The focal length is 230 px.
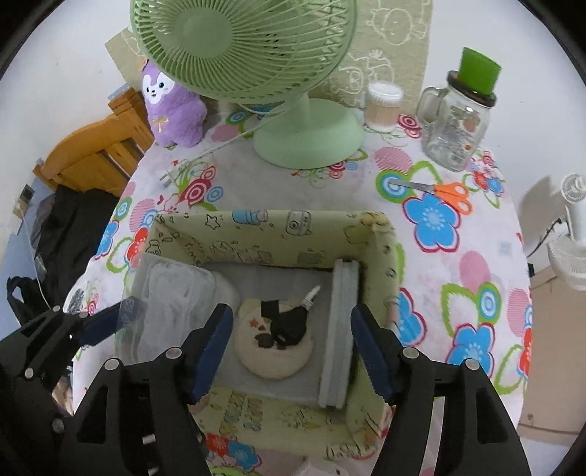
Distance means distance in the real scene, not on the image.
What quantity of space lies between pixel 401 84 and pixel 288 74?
0.271m

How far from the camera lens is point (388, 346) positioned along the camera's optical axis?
0.080 meters

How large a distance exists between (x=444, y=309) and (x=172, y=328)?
251 millimetres

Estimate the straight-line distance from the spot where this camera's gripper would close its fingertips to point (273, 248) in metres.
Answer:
0.070

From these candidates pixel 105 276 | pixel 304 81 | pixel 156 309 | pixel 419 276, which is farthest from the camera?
pixel 105 276

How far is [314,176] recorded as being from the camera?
28.8cm

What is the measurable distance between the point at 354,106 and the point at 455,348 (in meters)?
0.412

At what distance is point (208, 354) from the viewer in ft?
0.269

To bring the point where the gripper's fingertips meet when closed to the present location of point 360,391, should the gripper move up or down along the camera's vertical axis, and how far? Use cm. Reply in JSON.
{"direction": "down", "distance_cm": 6.1}

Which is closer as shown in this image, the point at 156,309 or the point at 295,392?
the point at 156,309

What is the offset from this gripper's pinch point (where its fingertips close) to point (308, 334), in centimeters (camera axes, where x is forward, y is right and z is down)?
(6.6, 1.5, 4.0)

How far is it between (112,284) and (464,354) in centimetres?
48.5

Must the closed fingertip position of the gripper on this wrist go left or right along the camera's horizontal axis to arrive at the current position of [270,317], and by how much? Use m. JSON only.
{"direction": "left", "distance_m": 0.020}

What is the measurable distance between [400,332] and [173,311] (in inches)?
7.98

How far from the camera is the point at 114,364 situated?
0.060 metres

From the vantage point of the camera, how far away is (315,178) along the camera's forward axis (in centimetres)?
28.6

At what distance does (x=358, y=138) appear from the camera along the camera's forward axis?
0.298 m

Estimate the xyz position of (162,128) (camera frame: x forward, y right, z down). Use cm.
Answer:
(31.7, -23.5, -22.3)

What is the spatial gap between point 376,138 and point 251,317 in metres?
0.311

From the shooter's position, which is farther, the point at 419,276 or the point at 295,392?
the point at 419,276

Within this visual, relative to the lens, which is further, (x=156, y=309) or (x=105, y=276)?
(x=105, y=276)

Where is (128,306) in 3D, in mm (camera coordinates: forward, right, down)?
(120, -110, 38)

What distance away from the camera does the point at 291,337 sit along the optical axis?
191 millimetres

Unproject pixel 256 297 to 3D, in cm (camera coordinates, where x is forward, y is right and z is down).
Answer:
(22.7, -3.5, 4.8)

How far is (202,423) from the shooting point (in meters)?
0.104

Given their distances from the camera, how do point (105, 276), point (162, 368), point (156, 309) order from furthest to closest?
point (105, 276) → point (156, 309) → point (162, 368)

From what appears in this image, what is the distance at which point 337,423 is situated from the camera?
12.3 centimetres
